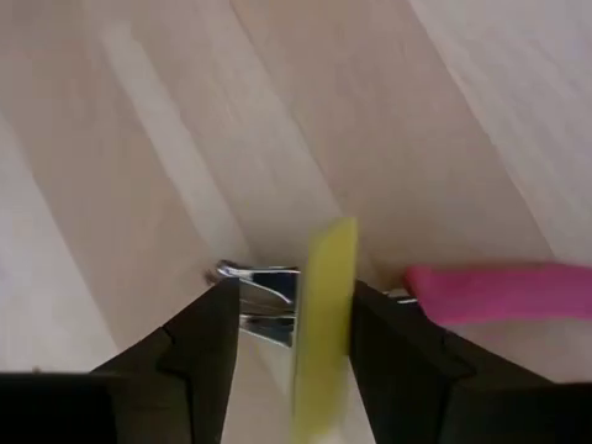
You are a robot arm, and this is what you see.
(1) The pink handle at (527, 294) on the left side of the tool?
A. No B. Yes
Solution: A
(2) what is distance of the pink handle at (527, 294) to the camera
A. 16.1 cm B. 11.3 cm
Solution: B
